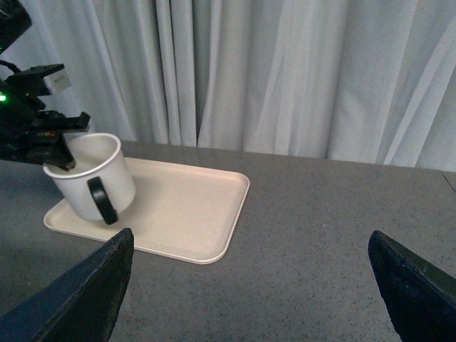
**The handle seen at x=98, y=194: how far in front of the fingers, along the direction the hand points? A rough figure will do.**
Close to 0.21 metres.

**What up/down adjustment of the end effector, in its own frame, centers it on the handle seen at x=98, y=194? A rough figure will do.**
Move 0.12 metres down.

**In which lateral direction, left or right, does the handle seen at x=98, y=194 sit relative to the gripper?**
Left, as far as I can tell.

